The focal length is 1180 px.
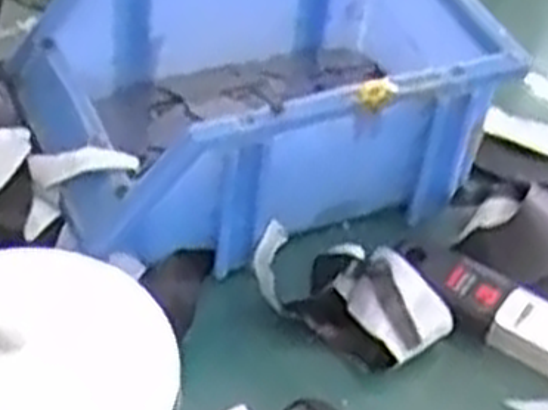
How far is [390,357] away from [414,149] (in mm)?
89

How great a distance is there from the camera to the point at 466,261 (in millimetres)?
468

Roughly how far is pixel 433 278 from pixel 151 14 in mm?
166

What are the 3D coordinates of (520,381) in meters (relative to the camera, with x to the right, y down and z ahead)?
(0.093, 0.066, 0.442)

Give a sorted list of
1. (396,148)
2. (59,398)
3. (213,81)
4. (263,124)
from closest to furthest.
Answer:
(59,398)
(263,124)
(396,148)
(213,81)

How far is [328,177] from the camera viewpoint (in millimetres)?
463

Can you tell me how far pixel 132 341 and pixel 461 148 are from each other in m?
0.199

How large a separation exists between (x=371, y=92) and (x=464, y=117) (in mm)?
45

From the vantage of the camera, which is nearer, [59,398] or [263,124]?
[59,398]

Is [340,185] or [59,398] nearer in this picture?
[59,398]

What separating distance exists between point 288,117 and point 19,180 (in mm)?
106

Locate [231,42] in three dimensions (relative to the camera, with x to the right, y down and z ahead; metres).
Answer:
(-0.020, -0.075, 0.546)

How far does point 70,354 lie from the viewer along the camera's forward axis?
0.307 metres

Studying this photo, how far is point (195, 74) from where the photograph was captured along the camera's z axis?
1.804 ft

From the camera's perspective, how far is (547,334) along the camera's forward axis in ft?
1.462

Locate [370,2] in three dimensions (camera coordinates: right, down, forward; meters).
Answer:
(0.045, -0.095, 0.559)

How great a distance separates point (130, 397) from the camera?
0.311 metres

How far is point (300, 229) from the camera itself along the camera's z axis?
1.562ft

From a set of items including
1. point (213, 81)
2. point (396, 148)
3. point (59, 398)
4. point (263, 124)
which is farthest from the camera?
point (213, 81)

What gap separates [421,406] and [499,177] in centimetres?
12.5

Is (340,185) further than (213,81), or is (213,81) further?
(213,81)

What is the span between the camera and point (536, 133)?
54.4 cm

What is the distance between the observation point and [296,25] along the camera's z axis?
55.4 cm
